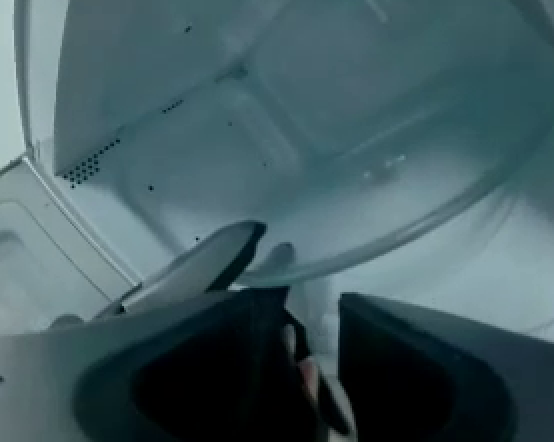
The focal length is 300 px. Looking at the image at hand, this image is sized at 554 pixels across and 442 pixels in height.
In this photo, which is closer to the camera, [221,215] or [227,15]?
[227,15]

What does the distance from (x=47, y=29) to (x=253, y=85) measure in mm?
282

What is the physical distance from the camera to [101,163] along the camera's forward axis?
225 millimetres

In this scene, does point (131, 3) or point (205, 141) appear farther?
point (205, 141)

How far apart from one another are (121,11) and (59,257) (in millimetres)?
189

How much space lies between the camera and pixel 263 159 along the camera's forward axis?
0.346 metres

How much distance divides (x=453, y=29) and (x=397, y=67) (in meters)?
0.065

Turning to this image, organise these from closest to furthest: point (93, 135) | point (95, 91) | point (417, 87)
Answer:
1. point (95, 91)
2. point (93, 135)
3. point (417, 87)

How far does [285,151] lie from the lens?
365 mm

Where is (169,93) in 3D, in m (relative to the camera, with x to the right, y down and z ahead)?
(-0.101, -0.113, 0.252)

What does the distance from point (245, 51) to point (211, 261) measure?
0.249 meters

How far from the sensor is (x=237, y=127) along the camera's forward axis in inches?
12.98

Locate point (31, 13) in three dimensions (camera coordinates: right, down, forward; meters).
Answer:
(-0.097, -0.071, 0.080)

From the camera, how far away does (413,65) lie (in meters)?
0.239

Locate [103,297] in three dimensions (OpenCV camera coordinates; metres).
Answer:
(-0.131, 0.062, 0.221)

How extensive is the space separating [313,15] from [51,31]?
244 millimetres

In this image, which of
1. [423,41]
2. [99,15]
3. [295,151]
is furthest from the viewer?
[295,151]

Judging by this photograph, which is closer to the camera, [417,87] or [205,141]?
[417,87]

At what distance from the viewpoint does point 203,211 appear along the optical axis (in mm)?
292

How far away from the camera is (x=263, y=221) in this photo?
12.74 inches

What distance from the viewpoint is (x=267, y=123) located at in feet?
1.152

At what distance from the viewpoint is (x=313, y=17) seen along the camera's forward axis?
24.8 centimetres

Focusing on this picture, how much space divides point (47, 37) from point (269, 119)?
28.4cm
